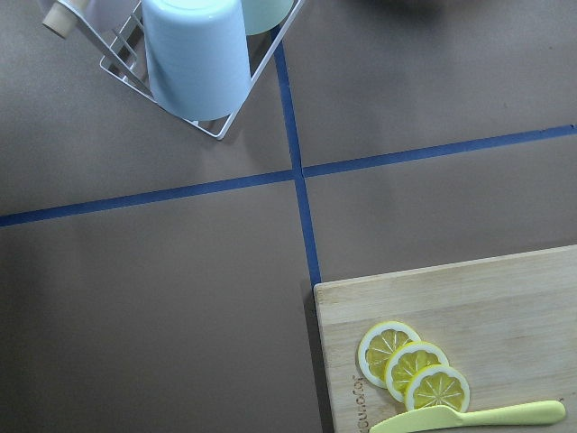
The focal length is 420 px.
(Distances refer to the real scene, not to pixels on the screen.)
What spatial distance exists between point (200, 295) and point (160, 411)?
0.372ft

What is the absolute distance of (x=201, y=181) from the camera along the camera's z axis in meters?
0.400

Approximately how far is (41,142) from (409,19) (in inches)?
14.72

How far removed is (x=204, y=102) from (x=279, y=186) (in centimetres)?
12.8

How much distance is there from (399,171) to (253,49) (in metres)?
0.182

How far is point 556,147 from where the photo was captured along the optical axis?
15.71 inches

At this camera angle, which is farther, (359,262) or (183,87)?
(359,262)

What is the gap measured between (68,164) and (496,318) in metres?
0.424

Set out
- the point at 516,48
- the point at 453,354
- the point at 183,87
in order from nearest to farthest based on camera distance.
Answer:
the point at 183,87
the point at 453,354
the point at 516,48

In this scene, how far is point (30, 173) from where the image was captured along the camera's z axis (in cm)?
40.1

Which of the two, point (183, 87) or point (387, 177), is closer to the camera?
point (183, 87)

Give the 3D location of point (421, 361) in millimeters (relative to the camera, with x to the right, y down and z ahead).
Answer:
(117, 126, 370)

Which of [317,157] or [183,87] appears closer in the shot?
[183,87]

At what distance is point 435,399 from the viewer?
14.54 inches

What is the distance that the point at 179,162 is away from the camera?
1.315ft

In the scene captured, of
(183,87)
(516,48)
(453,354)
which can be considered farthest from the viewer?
(516,48)

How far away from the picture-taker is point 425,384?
1.206 feet

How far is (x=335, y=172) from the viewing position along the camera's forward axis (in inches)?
15.75

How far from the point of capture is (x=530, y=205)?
0.397 meters

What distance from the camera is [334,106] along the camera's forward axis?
1.320 feet

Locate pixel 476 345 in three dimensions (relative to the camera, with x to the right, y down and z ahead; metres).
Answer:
(0.169, 0.114, 0.379)

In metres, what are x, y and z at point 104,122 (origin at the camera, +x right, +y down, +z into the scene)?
(-0.178, -0.093, 0.403)

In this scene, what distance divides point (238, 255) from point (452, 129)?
0.236 meters
